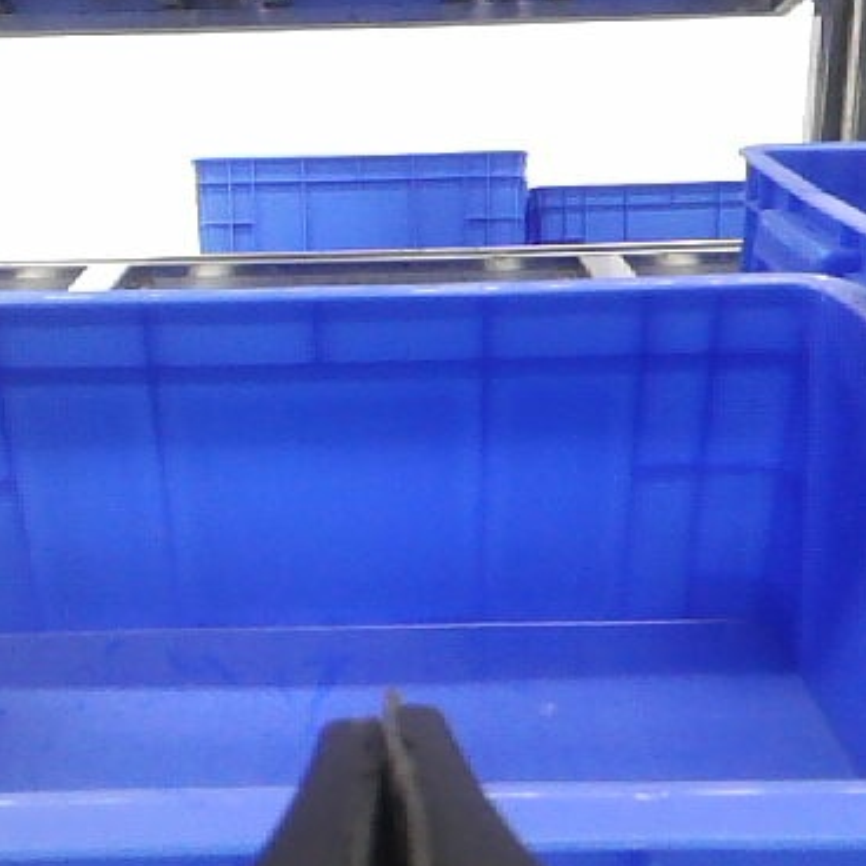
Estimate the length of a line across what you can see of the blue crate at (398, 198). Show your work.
Physical size ≈ 42.1 cm
Edge pixels: (199, 206), (526, 198)
Apparent size = √((526 - 199)² + (206 - 198)²) = 327 px
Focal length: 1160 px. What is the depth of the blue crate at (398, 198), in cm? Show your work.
Distance from the camera = focal length · physical size / apparent size = 1160 · 42.1 / 327 = 149.3 cm
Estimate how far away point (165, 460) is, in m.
0.498
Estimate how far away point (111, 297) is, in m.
0.473
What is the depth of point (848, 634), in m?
0.442
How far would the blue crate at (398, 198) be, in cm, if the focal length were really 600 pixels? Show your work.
Distance from the camera = focal length · physical size / apparent size = 600 · 42.1 / 327 = 77.2 cm
